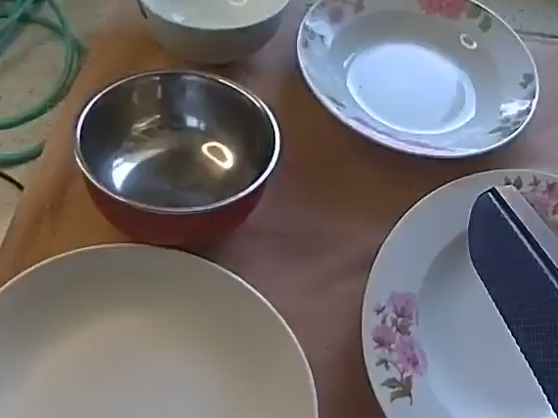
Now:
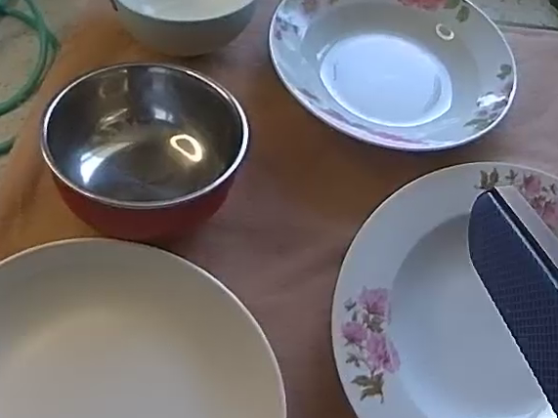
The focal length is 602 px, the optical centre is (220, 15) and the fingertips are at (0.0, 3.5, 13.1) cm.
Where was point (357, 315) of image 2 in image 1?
[386, 318]
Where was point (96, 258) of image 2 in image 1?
[127, 263]
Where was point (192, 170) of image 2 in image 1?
[223, 177]
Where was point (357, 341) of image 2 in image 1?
[386, 344]
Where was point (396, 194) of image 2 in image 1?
[423, 201]
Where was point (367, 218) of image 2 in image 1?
[395, 224]
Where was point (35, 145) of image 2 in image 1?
[66, 151]
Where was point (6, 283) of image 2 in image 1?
[36, 288]
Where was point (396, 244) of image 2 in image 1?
[423, 249]
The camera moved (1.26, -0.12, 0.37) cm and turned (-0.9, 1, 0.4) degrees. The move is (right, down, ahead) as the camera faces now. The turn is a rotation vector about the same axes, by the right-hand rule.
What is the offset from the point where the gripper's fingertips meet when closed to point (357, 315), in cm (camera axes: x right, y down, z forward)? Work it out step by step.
Match in image 1: (386, 318)
Lens distortion: too large to triangulate
Depth by eye ≈ 27.3 cm
Right of the camera ≈ 6.9 cm
Down from the camera ≈ 15.2 cm
From the fingertips = (right, down, depth) − fingertips = (6.9, 15.2, 27.3) − (0.0, 3.5, 13.1) = (6.9, 11.7, 14.2) cm
Is that point where the fingertips would close? no
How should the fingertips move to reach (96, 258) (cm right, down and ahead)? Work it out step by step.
Match in image 1: (127, 263)
Lens distortion: too large to triangulate
Depth by eye ≈ 29.3 cm
Right of the camera ≈ -6.5 cm
Down from the camera ≈ 12.7 cm
From the fingertips = (right, down, depth) − fingertips = (-6.5, 12.7, 29.3) − (0.0, 3.5, 13.1) = (-6.5, 9.2, 16.2) cm
Is that point where the fingertips would close? no
